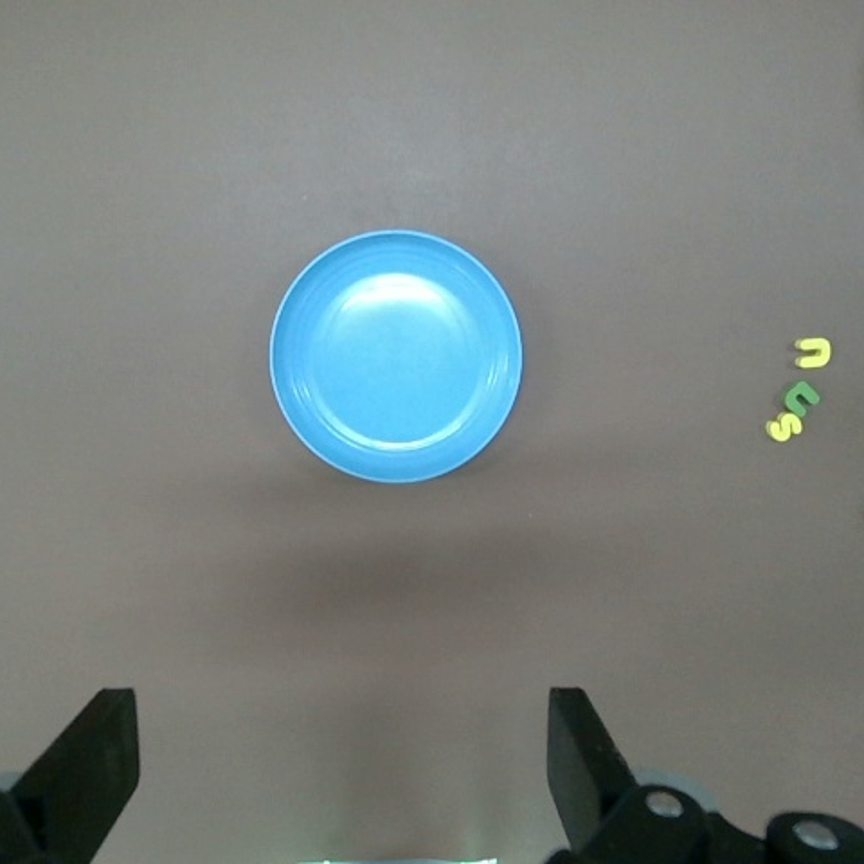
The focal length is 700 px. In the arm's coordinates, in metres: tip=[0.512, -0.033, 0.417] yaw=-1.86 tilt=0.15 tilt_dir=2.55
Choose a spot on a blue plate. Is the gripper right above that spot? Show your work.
Blue plate: pixel (396, 357)
Spot straight below the gripper: (398, 400)
Error right in the picture: about -0.001 m
Error up in the picture: about 0.035 m
Picture right, in the arm's axes = (cos(yaw), sin(yaw)) = (cos(-1.86), sin(-1.86)) = (-0.285, -0.958)
Picture up, in the arm's axes = (-sin(yaw), cos(yaw)) = (0.958, -0.285)
Move = error right * picture right + error up * picture up = -0.001 * (-0.285, -0.958) + 0.035 * (0.958, -0.285) = (0.034, -0.009) m
New position = tip + move = (0.512, -0.033) + (0.034, -0.009) = (0.546, -0.042) m
Distance to move = sqrt(0.034^2 + (-0.009)^2) = 0.035 m
Lined up (within 0.02 m)? 0.035 >= 0.02, so no
